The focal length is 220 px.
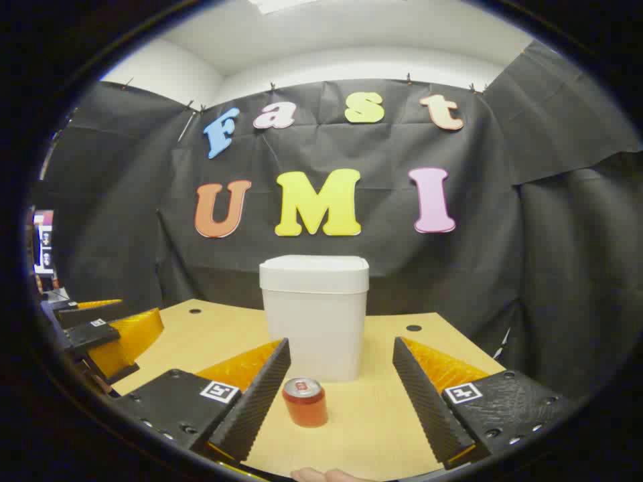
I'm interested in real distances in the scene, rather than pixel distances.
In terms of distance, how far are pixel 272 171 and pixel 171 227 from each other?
61.6 centimetres

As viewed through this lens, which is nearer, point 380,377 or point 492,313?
point 380,377

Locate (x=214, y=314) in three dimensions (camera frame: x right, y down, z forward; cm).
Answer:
(-44.9, 33.2, 75.8)

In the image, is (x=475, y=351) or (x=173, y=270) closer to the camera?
(x=475, y=351)

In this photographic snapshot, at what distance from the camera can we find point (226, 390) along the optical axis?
6.5 centimetres

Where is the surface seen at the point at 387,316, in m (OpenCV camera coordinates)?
(0.249, 0.334, 0.754)

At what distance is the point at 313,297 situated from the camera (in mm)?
350

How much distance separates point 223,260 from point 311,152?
2.165 feet

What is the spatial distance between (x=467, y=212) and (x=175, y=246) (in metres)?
1.356

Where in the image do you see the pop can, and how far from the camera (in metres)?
(305, 402), 0.211 metres

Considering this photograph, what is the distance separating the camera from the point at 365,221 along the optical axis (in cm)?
80.6

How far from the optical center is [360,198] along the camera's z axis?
81.1 centimetres

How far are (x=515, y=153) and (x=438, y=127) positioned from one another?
39.1cm

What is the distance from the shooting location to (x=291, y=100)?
0.928m

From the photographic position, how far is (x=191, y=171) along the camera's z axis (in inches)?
37.39

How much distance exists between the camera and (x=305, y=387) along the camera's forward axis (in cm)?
23.5

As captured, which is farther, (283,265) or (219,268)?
(219,268)

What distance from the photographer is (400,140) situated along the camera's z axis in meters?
0.794
